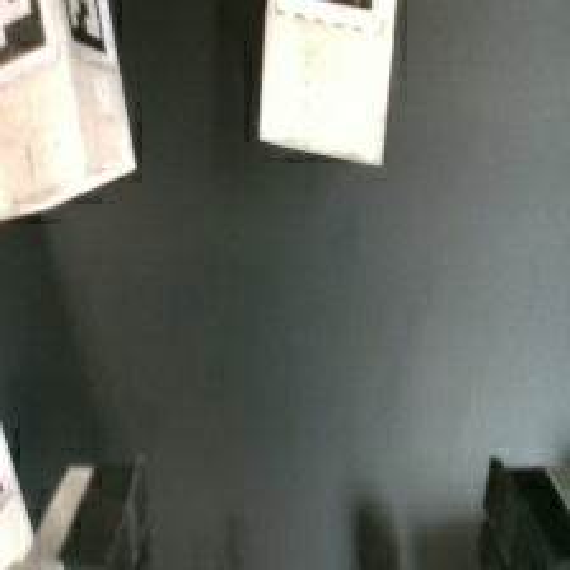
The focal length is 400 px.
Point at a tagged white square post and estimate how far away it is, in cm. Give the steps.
Location: (326, 64)
Edge pixels: (262, 76), (387, 82)
Span in pixels = sqrt((387 - 262)**2 + (82 - 76)**2) = 125 px
Actual span ~ 3.0 cm
Distance = focal length * actual span / span in pixels = 400 * 3.0 / 125 = 9.6 cm
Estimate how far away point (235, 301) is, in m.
0.134
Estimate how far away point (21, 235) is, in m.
0.134
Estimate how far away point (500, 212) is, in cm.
12.9
